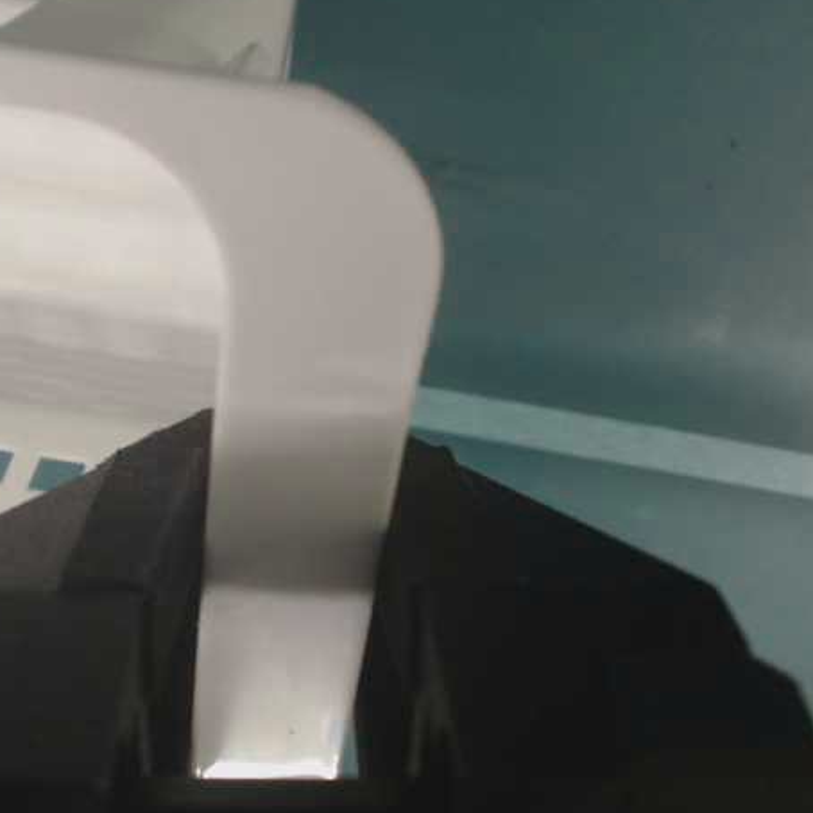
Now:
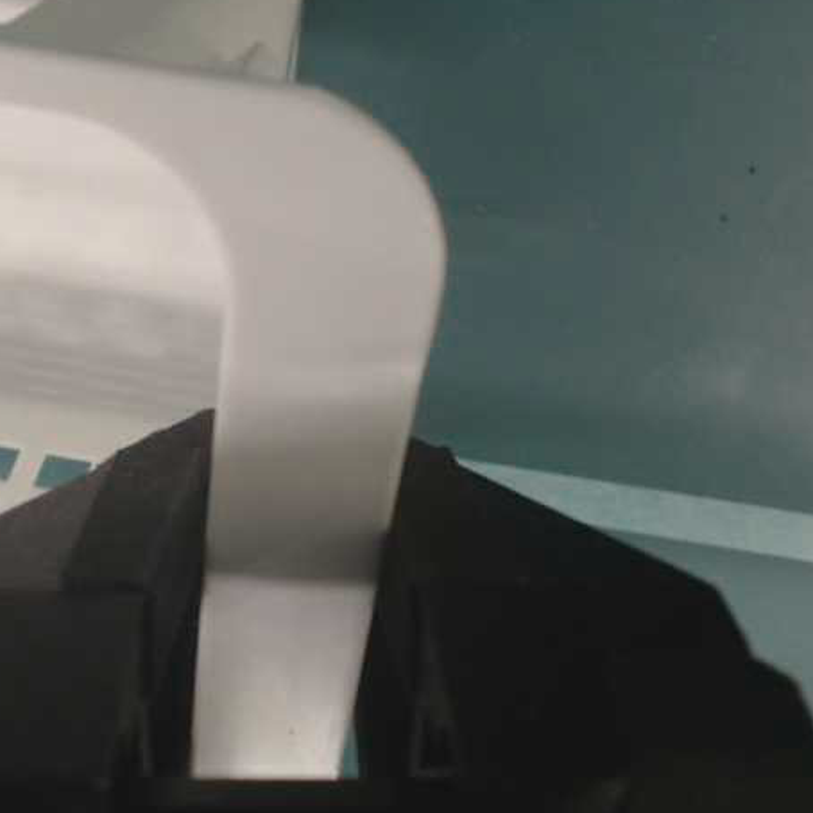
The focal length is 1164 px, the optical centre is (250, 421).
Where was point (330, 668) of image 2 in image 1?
moved
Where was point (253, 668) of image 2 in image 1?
moved
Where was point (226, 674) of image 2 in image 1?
moved
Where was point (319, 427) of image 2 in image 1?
moved
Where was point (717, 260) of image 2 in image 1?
[703, 223]
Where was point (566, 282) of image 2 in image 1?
[575, 240]
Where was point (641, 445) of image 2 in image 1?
[638, 387]
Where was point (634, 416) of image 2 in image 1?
[632, 361]
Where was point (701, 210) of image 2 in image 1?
[689, 179]
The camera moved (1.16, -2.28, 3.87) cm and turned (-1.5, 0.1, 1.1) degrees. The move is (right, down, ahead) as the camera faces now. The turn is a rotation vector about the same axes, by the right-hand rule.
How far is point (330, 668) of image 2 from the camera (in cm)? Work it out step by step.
In image 1: it moved, so can't triangulate
Depth by eye ≈ 13.0 cm
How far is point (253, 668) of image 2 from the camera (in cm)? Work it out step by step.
In image 1: it moved, so can't triangulate
Depth by eye ≈ 13.2 cm
